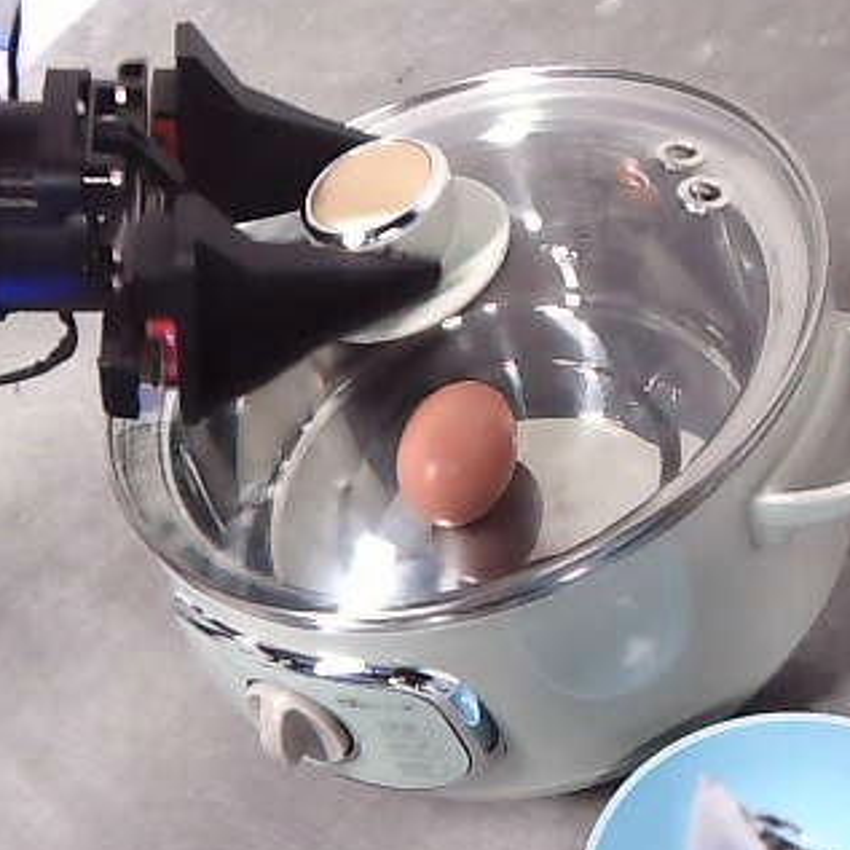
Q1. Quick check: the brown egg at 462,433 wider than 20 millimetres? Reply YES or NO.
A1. YES.

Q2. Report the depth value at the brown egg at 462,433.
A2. 420 millimetres.

